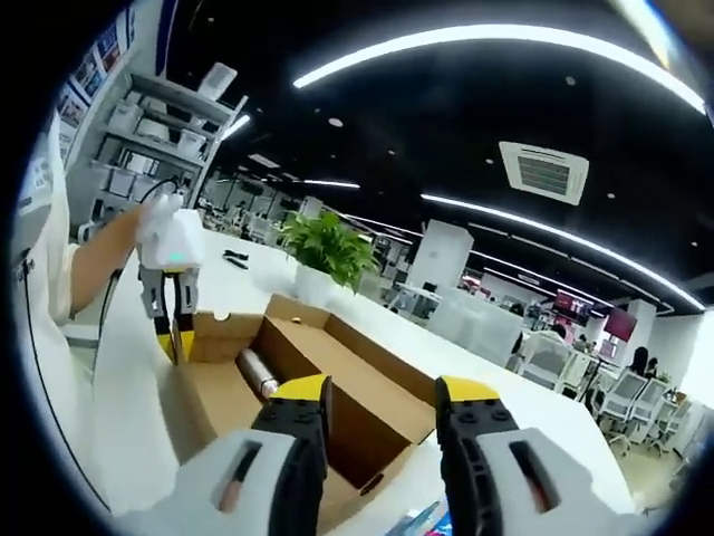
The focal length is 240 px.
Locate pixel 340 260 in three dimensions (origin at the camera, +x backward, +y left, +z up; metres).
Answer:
(-0.793, 0.121, 0.038)

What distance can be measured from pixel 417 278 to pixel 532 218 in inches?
110.90

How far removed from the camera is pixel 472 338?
1047mm

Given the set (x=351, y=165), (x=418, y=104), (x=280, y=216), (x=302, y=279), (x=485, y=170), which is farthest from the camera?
(x=280, y=216)

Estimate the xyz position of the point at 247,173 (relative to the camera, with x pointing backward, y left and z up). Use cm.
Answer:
(-460.5, 306.7, 232.6)

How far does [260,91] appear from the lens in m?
2.39

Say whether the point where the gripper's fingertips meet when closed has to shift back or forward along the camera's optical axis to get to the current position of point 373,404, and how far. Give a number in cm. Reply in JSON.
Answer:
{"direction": "forward", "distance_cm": 10.9}

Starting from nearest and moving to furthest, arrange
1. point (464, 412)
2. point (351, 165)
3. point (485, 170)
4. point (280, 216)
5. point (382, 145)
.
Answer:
1. point (464, 412)
2. point (485, 170)
3. point (382, 145)
4. point (351, 165)
5. point (280, 216)

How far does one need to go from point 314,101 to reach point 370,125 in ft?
2.94

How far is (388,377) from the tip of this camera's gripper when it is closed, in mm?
271

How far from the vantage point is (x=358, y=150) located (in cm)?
359.4

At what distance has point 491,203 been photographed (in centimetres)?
343.5

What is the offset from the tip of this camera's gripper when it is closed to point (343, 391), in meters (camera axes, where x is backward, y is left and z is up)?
(-0.107, 0.048, -0.077)

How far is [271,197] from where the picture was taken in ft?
15.96

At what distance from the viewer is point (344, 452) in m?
0.21

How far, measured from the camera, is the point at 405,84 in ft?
5.92

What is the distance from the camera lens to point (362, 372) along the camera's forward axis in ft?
1.10

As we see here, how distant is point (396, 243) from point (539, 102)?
4.29 metres

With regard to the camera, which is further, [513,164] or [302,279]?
[513,164]

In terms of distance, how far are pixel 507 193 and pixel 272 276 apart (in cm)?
324.1

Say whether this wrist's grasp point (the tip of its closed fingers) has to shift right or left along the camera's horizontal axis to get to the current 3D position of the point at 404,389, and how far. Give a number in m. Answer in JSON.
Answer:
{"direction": "right", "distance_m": 0.034}

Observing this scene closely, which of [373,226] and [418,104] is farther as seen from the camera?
[373,226]

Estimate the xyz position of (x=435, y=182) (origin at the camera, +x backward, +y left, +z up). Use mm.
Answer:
(-3694, -999, 1509)

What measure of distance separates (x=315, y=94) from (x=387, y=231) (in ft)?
10.95

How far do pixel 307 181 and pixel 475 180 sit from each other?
141.10 inches

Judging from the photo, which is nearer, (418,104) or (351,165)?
(418,104)

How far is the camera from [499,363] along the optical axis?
3.021 feet
